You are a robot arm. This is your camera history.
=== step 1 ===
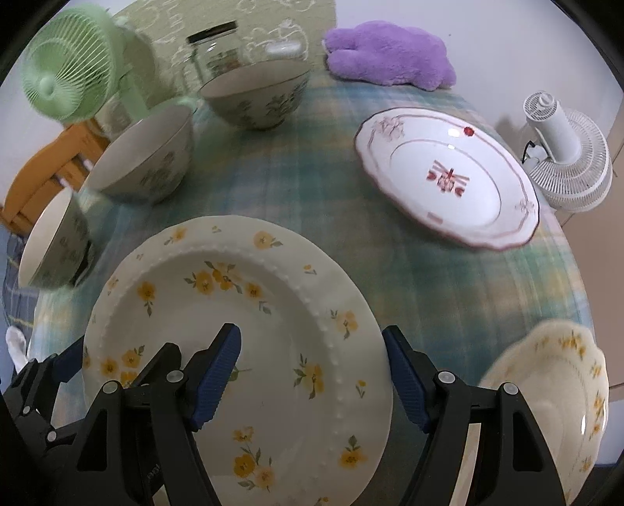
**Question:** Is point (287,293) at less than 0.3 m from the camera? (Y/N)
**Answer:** Y

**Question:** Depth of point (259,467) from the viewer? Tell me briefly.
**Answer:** 0.096 m from the camera.

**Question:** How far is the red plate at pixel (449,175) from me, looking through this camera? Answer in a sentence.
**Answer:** It's 0.185 m away.

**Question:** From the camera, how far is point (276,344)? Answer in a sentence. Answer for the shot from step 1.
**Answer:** Its depth is about 0.125 m.

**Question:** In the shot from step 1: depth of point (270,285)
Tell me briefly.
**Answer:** Roughly 0.123 m.

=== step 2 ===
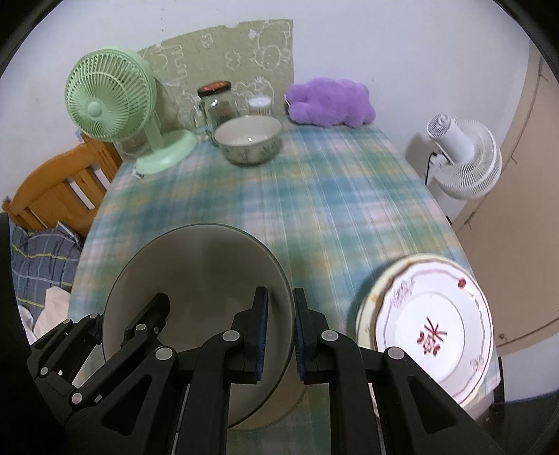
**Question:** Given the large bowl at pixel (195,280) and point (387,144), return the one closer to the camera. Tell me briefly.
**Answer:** Looks like the large bowl at pixel (195,280).

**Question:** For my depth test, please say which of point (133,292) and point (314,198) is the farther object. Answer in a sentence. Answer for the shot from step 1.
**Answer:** I'd go with point (314,198).

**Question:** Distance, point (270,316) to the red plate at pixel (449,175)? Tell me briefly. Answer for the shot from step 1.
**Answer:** Straight line: 0.197 m.

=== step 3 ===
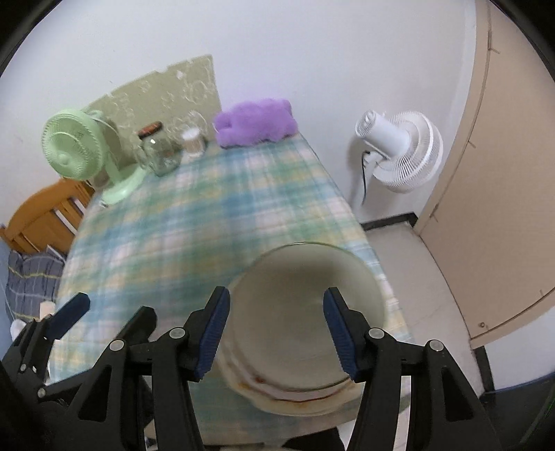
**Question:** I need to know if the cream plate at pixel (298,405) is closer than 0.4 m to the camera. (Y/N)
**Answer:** Y

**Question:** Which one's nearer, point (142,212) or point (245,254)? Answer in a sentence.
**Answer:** Point (245,254) is in front.

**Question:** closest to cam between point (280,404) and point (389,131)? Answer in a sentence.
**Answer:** Point (280,404) is nearer the lens.

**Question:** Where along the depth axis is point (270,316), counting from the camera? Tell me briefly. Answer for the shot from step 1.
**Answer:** Somewhere near 0.129 m.

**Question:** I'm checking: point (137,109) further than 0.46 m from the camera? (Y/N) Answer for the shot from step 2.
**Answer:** N

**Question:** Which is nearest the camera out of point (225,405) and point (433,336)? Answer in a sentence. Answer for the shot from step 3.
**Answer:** Point (225,405) is nearer the lens.

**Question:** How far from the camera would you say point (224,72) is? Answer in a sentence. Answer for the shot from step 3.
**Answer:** It's roughly 0.447 m from the lens.

